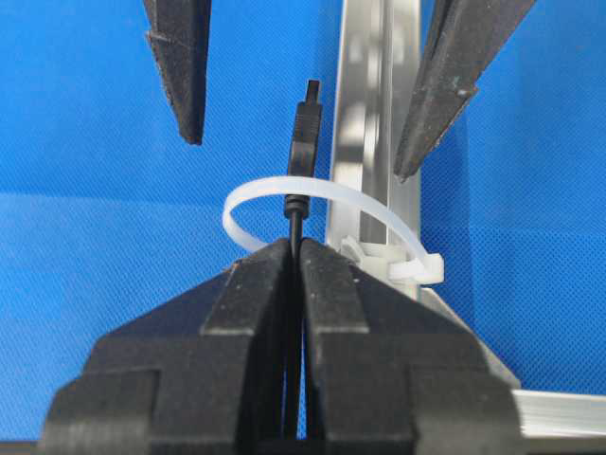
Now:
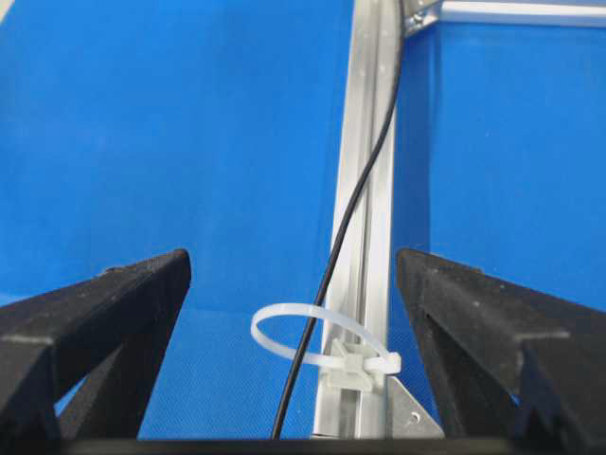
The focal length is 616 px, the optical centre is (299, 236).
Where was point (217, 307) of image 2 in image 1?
[181, 201]
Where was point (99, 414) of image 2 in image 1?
on the gripper
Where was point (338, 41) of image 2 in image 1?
out of view
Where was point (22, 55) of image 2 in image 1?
out of view
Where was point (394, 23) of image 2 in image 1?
out of view
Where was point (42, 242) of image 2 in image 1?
out of view
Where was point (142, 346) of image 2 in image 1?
on the gripper
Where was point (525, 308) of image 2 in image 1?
on the gripper
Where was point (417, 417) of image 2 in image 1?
hidden
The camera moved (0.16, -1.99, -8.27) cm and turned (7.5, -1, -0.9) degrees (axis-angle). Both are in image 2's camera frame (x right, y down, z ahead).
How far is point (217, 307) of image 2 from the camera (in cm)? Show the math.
In image 1: (181, 201)
Lens distortion: small
With the camera's turn undone = (181, 201) rotated by (-7.5, 1, 0.9) degrees = (192, 280)
Disparity in y = 280 - 307 = -27 px
Pixels from centre = 280 - 236 = 44 px
Depth = (focal length * move down - pixels from centre * move ahead) / disparity = (616 * (-1.99) - 44 * (-8.27)) / (-27) = (-1225.84 - (-363.88)) / (-27) = -861.96 / (-27) = 31.9 cm
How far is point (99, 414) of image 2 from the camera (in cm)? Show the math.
In image 1: it moves with the camera, so can't triangulate
Depth: about 11.0 cm
